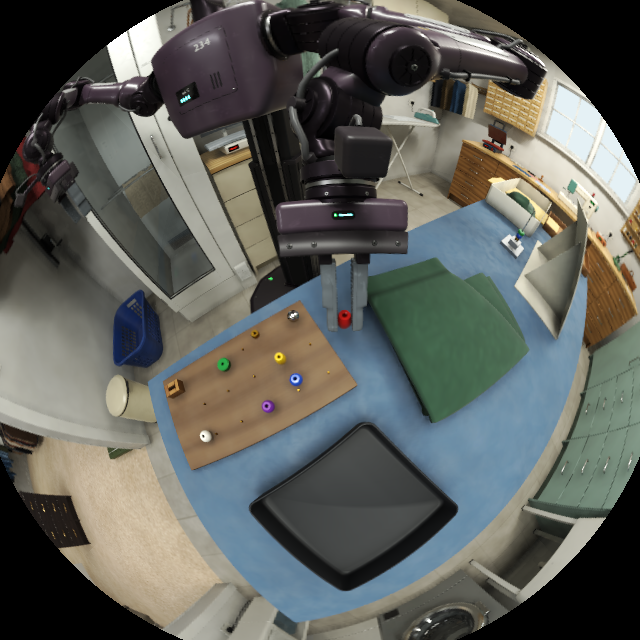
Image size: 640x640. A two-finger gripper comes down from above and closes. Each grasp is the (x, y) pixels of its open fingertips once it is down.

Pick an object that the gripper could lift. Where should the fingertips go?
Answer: [[258, 407], [282, 406]]

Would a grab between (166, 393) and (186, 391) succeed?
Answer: Yes

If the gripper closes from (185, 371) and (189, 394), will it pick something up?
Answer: No

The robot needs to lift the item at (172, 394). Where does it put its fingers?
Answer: [[173, 378], [179, 400]]

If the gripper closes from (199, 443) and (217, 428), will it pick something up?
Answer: Yes

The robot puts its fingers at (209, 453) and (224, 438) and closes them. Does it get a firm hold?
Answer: No

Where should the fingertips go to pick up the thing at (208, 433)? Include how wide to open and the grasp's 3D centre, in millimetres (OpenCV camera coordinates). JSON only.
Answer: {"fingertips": [[207, 424], [210, 447]], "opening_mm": 39, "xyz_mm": [-179, 187, 268]}

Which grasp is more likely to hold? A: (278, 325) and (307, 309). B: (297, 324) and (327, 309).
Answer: A

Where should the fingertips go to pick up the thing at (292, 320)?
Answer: [[283, 322], [304, 314]]

